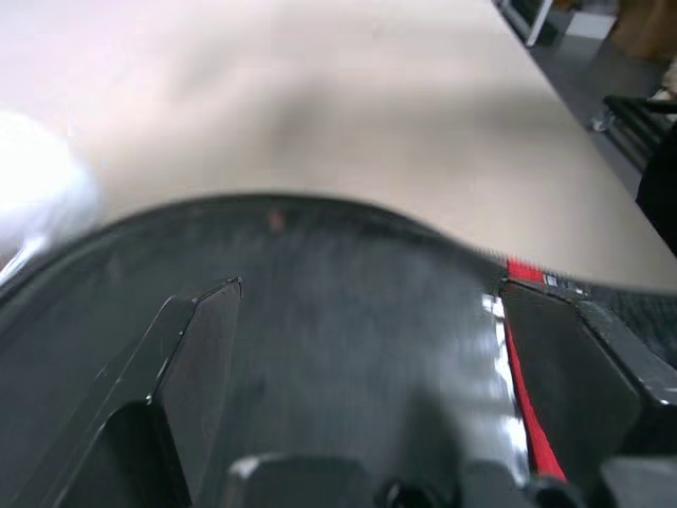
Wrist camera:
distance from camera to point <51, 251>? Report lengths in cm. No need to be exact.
Approximately 15 cm

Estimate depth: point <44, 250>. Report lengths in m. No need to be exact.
Approximately 0.15 m

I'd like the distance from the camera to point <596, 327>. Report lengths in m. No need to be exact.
Approximately 0.07 m

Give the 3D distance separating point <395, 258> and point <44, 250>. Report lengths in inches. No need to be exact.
Approximately 5 in

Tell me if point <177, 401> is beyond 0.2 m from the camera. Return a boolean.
False

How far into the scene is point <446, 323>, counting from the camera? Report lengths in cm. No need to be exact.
Approximately 14 cm

